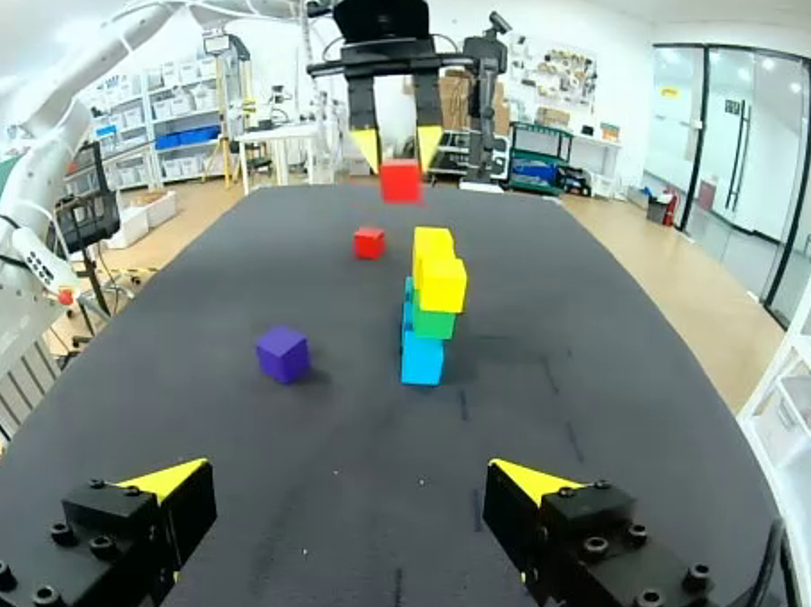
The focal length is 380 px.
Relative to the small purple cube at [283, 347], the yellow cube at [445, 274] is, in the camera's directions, 12 cm right, 5 cm up and 3 cm back.
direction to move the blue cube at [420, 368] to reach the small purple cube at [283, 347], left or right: left
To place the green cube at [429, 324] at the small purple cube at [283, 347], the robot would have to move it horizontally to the left in the image.
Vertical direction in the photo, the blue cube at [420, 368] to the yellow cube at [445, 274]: up.
